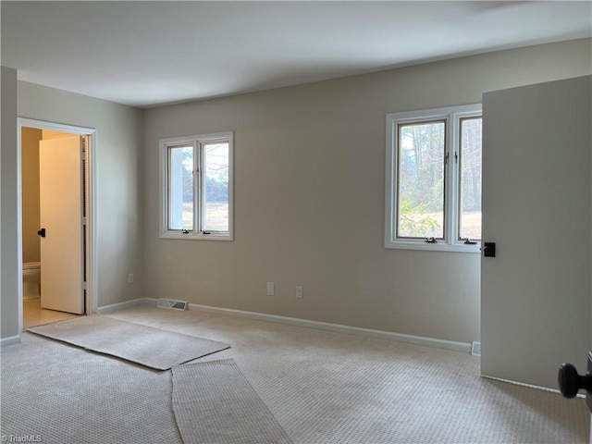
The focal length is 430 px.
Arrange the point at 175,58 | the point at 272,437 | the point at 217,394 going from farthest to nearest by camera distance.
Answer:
1. the point at 175,58
2. the point at 217,394
3. the point at 272,437

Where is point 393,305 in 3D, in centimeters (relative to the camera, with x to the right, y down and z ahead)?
(91, 78, 396)

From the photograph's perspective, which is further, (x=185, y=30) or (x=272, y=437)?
(x=185, y=30)

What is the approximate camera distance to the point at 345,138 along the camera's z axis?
4168 millimetres

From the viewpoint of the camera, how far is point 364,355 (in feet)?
11.6

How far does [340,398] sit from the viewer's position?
2.72 meters

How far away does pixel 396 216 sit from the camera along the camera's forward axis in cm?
397

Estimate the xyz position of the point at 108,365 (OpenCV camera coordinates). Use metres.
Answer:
(-1.44, 1.11, 3.28)

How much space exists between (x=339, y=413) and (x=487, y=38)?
287cm

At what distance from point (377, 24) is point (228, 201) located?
2.71 m

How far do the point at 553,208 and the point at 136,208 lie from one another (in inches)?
184

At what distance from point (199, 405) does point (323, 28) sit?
2.64 metres

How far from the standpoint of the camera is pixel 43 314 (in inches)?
197

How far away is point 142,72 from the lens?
4.03 m

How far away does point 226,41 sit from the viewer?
3.25 meters

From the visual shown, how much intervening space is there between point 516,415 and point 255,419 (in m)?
1.52

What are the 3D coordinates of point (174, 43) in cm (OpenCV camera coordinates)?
(-94, -139, 329)

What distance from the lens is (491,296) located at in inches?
119

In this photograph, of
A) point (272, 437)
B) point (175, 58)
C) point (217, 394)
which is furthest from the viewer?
point (175, 58)

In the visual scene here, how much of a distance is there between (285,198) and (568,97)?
2649 millimetres

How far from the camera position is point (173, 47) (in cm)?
339

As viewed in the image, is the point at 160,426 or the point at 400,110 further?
the point at 400,110
